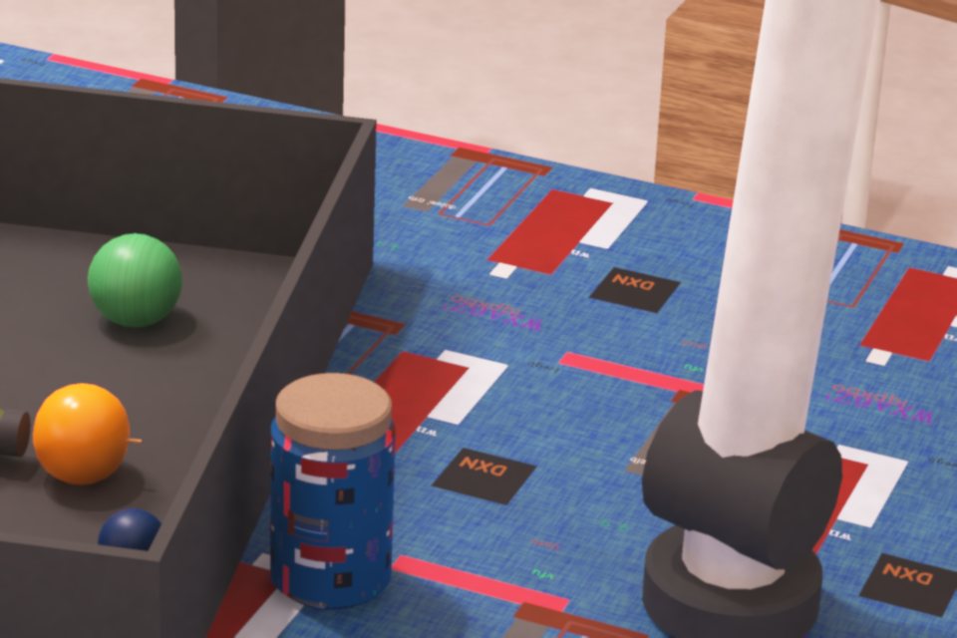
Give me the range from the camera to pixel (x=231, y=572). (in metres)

1.82m

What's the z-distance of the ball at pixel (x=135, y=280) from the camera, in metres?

2.06m

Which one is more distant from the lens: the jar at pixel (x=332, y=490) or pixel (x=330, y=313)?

pixel (x=330, y=313)

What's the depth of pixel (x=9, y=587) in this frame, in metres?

1.65m

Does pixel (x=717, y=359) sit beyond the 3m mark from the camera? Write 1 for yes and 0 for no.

0

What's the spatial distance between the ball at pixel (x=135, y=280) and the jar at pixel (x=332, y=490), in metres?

0.36m

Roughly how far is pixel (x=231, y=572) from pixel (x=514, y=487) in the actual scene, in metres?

0.21m

